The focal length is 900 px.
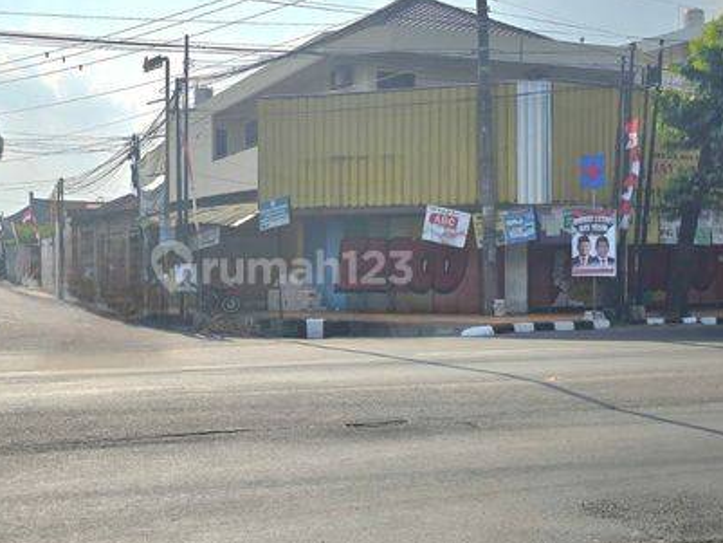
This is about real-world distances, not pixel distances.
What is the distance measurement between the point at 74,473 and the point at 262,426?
78.5 inches

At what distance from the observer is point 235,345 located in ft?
53.4

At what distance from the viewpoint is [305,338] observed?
64.6 ft

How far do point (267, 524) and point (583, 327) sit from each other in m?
17.2

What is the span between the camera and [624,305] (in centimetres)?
2272

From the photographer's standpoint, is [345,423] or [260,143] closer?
[345,423]

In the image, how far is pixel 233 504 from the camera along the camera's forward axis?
540 cm

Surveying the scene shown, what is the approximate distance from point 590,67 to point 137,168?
16.6 meters

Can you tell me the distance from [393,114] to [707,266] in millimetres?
11036

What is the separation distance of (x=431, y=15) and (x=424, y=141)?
26.8 feet

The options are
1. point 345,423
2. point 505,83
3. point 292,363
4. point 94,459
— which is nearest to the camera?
point 94,459

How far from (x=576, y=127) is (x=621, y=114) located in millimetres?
1643

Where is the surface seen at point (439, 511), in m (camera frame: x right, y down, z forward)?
(0.45, 1.42, 5.39)

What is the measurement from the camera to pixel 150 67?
86.9 ft

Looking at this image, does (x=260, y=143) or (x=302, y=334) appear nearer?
(x=302, y=334)

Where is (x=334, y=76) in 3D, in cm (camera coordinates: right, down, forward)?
(-85, -601, 2772)

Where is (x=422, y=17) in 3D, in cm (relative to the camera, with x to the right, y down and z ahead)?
(202, -850, 3029)

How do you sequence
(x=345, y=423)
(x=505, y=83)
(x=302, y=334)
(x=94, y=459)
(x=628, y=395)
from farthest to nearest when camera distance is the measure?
(x=505, y=83), (x=302, y=334), (x=628, y=395), (x=345, y=423), (x=94, y=459)

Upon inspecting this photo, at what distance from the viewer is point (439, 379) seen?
10.6 meters

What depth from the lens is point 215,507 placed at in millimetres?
5310

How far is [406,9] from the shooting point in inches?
1189

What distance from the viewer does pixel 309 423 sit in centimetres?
786

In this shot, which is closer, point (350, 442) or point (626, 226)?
point (350, 442)
